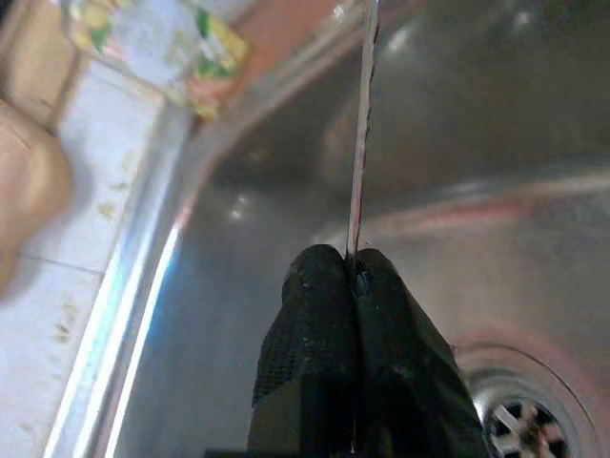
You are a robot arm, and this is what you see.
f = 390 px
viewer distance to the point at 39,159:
33 centimeters
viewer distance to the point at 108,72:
39 centimeters
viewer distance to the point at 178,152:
37 centimeters
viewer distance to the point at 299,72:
22 centimeters
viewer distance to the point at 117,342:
33 centimeters
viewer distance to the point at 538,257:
24 centimeters
